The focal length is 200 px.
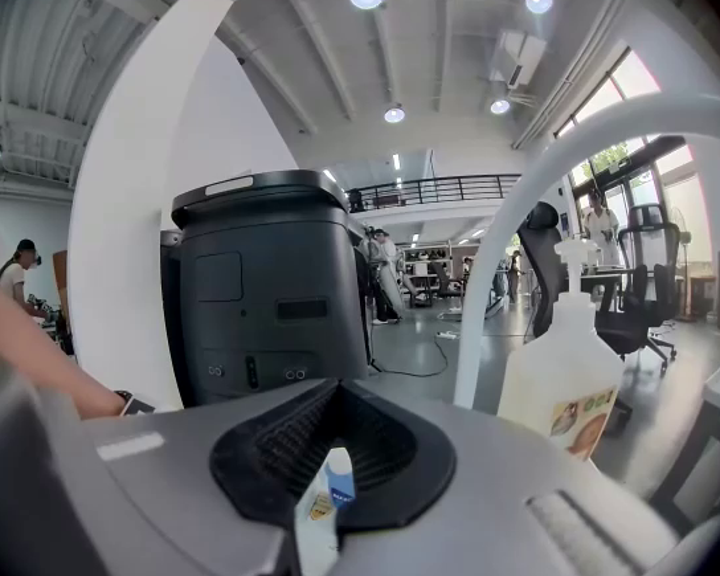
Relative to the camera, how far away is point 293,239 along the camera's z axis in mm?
450

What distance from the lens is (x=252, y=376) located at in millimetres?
444

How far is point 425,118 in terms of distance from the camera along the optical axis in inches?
175.61

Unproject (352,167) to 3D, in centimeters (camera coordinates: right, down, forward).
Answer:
(-17.4, -373.8, 560.7)

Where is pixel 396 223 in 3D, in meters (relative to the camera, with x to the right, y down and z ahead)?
(1.045, -1.824, 5.462)

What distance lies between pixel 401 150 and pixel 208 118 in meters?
5.086

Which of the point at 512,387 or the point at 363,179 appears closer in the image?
the point at 512,387

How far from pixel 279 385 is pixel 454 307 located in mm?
4074

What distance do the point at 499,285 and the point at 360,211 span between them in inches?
162.22

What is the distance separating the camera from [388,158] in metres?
5.362

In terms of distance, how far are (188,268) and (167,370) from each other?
0.295 meters

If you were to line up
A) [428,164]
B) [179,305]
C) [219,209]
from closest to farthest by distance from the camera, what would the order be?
[219,209] < [179,305] < [428,164]

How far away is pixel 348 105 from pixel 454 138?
121.06 inches

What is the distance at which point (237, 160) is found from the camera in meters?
1.612

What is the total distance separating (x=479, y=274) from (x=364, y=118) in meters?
6.630

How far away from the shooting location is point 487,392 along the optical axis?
114.5 cm

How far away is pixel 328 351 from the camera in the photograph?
0.465m

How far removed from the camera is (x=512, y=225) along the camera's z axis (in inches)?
3.62

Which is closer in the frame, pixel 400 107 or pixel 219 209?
pixel 219 209

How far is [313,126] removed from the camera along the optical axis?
15.837 feet

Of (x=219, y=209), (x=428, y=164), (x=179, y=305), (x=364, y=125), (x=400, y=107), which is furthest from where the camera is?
(x=428, y=164)

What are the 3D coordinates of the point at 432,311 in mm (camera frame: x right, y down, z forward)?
(1473, 488, 3987)

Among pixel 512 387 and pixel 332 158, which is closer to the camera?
pixel 512 387
